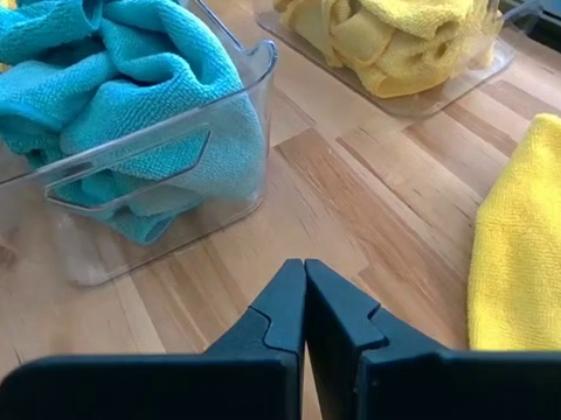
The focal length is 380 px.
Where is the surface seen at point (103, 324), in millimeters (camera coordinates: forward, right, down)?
(218, -104, 68)

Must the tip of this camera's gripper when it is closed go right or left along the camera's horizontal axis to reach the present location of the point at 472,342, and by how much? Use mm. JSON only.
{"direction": "right", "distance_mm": 95}

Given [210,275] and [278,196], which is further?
[278,196]

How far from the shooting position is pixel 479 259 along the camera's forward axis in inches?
8.57

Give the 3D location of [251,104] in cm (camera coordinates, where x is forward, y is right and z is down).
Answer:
(18.5, -1.4, -5.2)

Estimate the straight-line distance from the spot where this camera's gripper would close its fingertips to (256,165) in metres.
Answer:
0.125

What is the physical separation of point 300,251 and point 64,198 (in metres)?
0.137

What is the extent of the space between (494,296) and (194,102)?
187 mm

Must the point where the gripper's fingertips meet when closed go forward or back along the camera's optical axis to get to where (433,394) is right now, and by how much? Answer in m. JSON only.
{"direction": "back", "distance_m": 0.070}

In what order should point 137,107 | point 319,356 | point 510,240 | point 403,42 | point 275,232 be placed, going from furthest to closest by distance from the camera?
point 403,42
point 275,232
point 510,240
point 137,107
point 319,356

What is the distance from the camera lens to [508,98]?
0.318 m

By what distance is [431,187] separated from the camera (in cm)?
26.8

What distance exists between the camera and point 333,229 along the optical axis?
0.251 meters

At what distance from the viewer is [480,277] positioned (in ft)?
0.704

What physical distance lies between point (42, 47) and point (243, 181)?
0.130 meters

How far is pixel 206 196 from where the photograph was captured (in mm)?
221

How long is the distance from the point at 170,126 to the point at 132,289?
0.377ft

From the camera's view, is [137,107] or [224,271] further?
[224,271]

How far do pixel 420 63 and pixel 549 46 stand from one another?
164 mm

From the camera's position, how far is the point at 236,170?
0.213 metres

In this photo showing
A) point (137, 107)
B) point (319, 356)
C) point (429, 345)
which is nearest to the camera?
point (429, 345)

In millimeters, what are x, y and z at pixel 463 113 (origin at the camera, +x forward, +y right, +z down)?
(309, 147, -78)

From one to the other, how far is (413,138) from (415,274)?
11.7 cm

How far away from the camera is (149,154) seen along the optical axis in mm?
175

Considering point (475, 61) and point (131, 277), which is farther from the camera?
point (475, 61)

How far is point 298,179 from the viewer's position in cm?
27.6

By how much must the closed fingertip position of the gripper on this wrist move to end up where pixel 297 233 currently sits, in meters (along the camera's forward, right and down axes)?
(0.141, 0.004, -0.003)
